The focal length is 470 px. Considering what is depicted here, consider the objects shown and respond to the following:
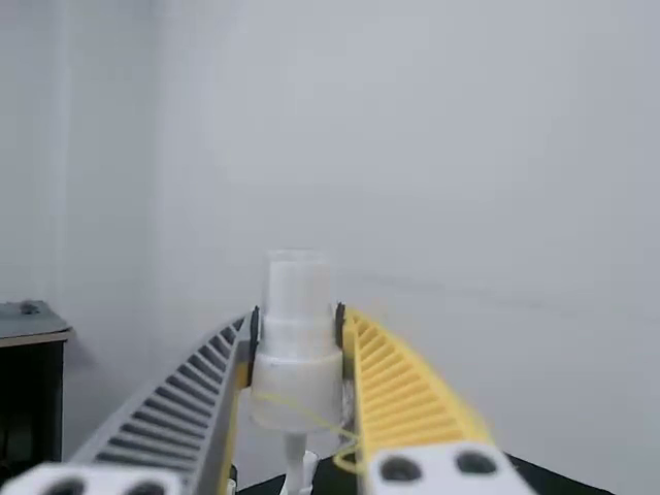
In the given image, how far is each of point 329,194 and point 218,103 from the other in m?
0.393

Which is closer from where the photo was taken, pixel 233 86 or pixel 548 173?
pixel 548 173

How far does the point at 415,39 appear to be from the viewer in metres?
0.739

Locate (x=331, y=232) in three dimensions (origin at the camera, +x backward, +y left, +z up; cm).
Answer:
(-85.7, -2.7, 1.6)

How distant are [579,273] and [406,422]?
1.949ft

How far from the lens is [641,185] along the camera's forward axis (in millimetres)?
546

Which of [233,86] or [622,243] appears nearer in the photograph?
[622,243]

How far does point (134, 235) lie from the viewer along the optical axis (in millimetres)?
1288

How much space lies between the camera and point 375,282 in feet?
2.606

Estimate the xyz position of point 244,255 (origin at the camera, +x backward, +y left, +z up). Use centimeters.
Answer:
(-101.2, 15.6, -3.0)

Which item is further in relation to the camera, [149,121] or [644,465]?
[149,121]

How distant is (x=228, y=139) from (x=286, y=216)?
24.8cm

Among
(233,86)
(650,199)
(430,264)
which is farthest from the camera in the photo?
(233,86)

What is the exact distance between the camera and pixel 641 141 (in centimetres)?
54.5

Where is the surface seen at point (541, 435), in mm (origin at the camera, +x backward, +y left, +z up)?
(-629, -300, -259)

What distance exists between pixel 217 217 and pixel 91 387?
64.6cm

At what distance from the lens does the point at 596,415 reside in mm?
586

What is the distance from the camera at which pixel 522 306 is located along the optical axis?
2.099ft

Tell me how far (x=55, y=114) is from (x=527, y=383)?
3.972 feet

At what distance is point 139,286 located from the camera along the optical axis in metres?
1.303

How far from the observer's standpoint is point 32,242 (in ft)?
4.039

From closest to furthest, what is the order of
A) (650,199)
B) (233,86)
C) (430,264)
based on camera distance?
(650,199) < (430,264) < (233,86)

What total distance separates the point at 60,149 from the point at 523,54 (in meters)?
1.099
